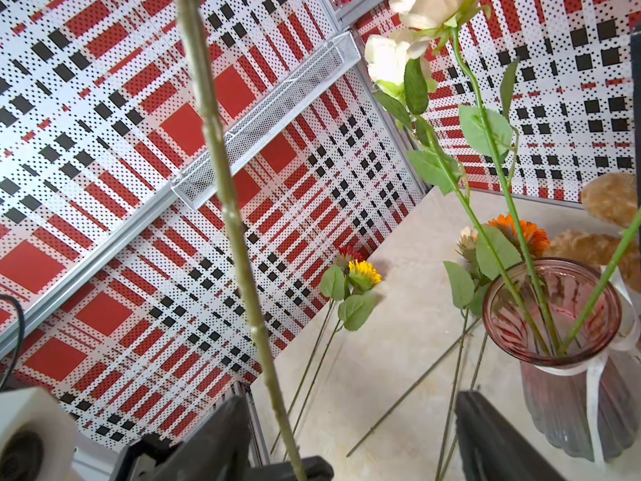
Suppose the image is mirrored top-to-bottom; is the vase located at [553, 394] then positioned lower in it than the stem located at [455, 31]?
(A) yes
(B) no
B
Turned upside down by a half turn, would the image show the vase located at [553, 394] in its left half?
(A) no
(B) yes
B
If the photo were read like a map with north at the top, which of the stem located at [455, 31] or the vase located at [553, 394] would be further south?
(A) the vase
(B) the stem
A
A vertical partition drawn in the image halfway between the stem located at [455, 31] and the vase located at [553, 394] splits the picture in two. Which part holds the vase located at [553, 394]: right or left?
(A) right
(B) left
A
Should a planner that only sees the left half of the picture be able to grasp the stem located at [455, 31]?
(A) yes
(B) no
B
